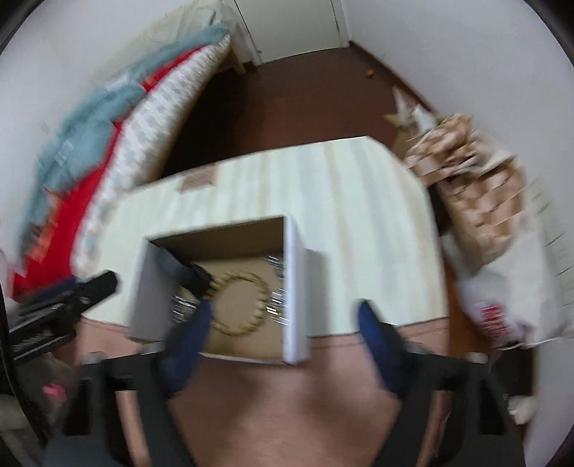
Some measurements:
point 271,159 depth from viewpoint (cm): 33.0
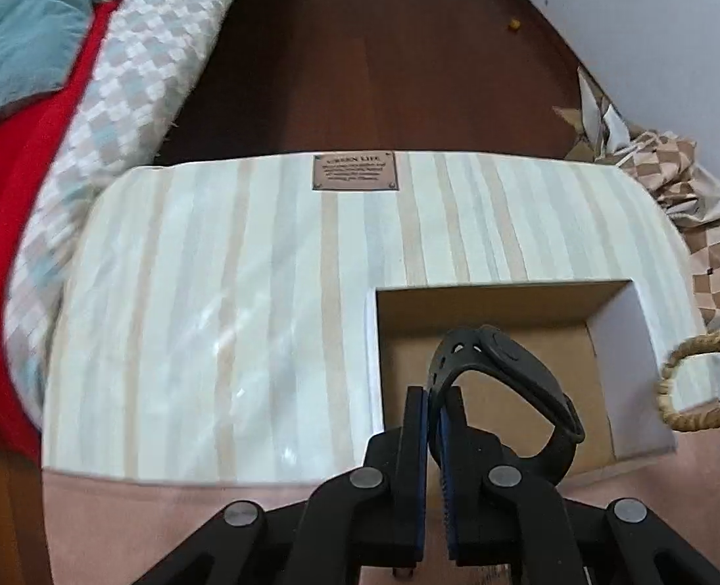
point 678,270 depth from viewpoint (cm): 30.0
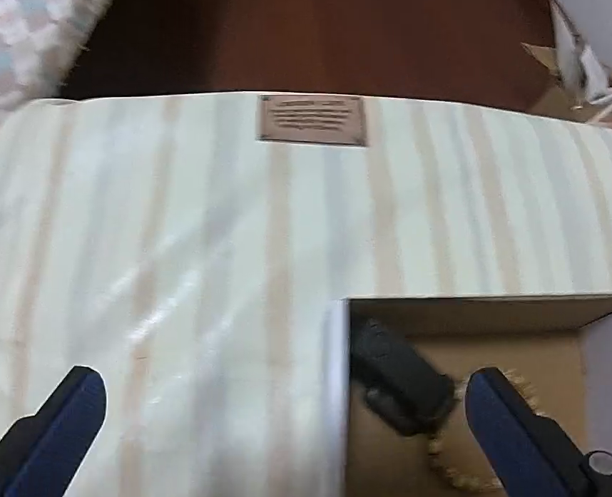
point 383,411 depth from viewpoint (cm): 22.1
